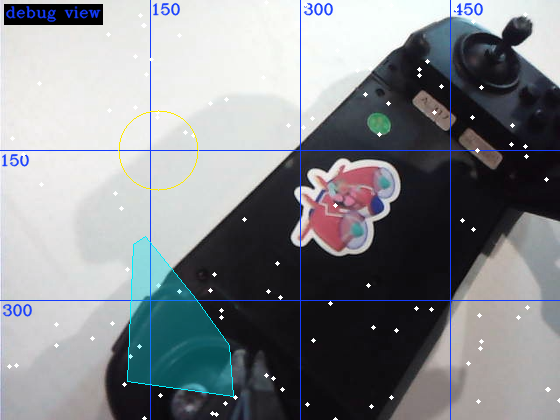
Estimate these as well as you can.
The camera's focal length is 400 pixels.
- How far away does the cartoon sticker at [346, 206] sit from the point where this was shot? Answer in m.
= 0.148
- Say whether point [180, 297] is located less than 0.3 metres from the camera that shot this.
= Yes
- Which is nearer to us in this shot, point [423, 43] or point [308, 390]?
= point [308, 390]
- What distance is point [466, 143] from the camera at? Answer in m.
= 0.172
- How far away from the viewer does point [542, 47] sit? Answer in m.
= 0.241
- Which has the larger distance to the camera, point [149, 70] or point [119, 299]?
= point [149, 70]
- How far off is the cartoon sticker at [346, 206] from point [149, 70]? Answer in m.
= 0.096
